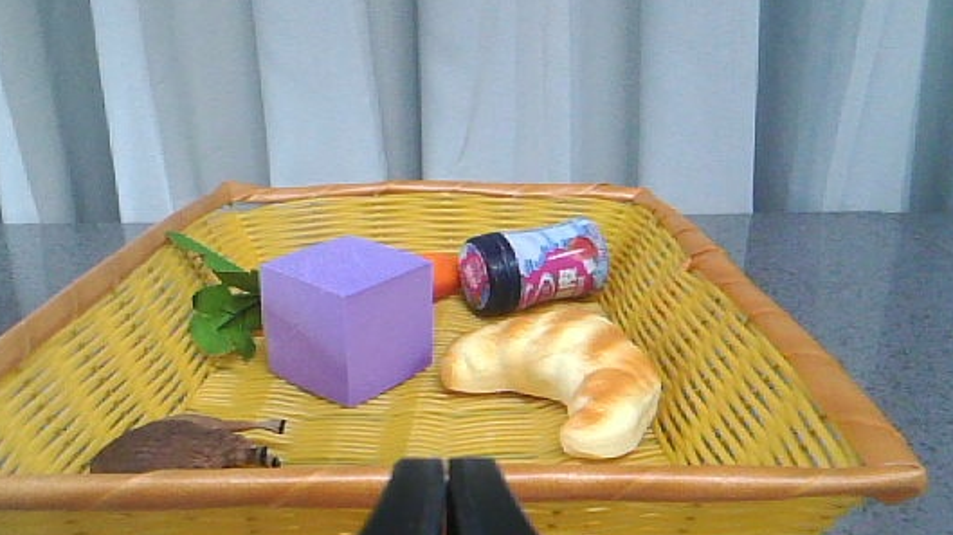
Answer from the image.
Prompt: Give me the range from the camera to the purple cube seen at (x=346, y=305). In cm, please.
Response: 39.0 cm

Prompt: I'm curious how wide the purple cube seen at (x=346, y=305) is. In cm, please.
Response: 8.2 cm

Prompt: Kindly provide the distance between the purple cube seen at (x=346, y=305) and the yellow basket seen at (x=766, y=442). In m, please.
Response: 0.183 m

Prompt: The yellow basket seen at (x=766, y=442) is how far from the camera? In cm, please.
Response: 29.9 cm

